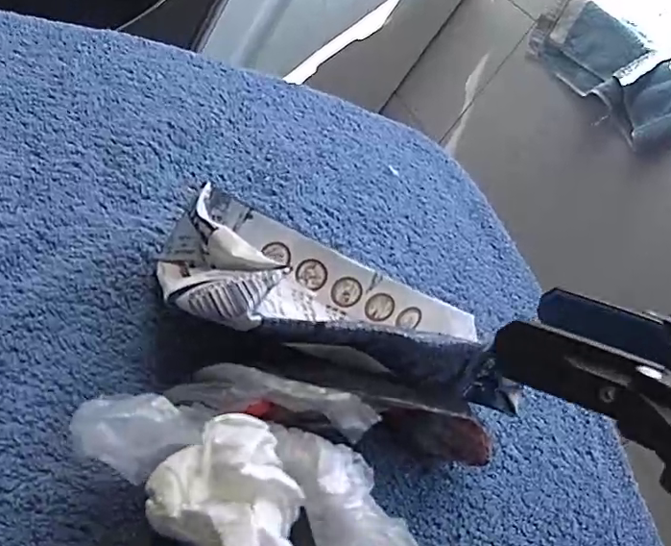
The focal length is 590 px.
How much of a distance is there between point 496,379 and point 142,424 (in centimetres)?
12.4

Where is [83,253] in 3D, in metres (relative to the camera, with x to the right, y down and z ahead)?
(-0.082, -0.008, 0.183)

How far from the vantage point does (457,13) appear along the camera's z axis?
102.2 cm

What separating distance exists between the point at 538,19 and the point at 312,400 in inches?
36.91

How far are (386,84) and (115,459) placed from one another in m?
1.093

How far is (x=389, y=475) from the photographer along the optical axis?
194 millimetres

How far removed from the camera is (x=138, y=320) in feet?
0.584

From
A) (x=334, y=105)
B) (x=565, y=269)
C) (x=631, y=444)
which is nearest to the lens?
(x=334, y=105)

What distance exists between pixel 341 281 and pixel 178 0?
0.763 m

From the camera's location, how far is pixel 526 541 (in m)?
0.215

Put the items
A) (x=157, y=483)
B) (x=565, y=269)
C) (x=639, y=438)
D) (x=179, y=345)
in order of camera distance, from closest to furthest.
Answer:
(x=157, y=483) < (x=639, y=438) < (x=179, y=345) < (x=565, y=269)

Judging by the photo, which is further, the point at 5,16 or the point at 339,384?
the point at 5,16

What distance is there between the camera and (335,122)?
0.368 m

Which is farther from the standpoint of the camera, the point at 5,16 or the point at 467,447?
the point at 5,16

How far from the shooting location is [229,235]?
0.577 ft

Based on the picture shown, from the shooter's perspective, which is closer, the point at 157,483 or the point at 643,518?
the point at 157,483

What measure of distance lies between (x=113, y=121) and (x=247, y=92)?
0.105m

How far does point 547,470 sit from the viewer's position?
25.6 cm

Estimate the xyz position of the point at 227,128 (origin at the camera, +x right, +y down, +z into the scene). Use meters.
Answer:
(-0.052, -0.074, 0.290)

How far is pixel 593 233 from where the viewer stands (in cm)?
78.8

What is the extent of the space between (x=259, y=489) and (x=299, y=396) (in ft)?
0.149

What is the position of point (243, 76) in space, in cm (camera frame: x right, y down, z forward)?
(-5.2, -12.0, 34.3)

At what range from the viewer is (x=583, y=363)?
0.529 feet
